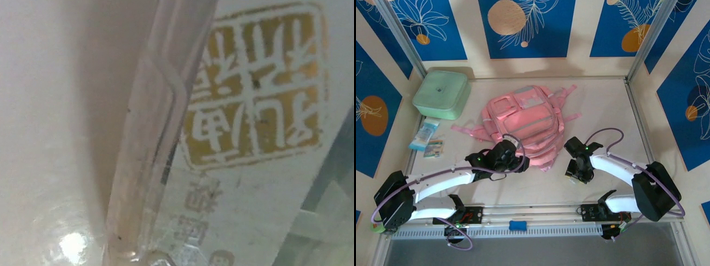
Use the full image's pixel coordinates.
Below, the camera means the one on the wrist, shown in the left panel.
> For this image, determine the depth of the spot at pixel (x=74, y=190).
8.5 cm
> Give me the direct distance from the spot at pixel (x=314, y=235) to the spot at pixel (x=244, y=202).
1.6 cm
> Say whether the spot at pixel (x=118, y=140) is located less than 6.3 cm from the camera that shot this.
No
